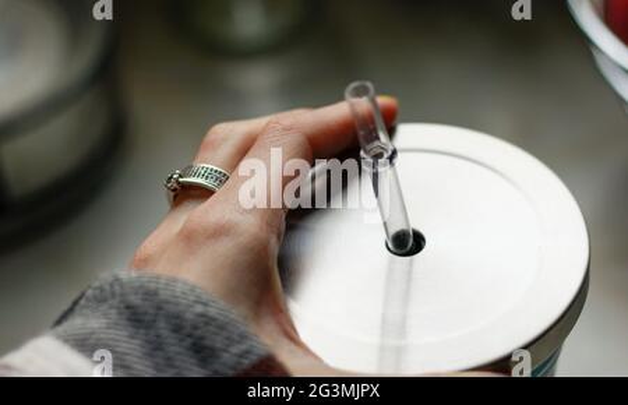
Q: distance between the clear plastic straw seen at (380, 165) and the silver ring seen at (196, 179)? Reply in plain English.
As the crow flies, the clear plastic straw seen at (380, 165) to the silver ring seen at (196, 179) is 2.3 inches.
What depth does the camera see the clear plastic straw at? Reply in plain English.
Along the camera's viewing axis, the clear plastic straw is 18.1 inches out.
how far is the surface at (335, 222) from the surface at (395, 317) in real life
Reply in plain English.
Straight-line distance, the surface at (395, 317) to the surface at (335, 222): 1.7 inches.
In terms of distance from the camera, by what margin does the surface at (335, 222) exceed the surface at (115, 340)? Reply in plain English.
Along the optical axis, the surface at (335, 222) is offset behind the surface at (115, 340) by 2.5 inches.
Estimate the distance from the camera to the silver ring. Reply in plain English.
Seen from the camera, the silver ring lies at a depth of 18.7 inches.
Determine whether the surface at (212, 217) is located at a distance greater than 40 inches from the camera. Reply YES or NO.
NO
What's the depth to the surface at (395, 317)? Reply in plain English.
Looking through the camera, the surface at (395, 317) is about 17.2 inches away.
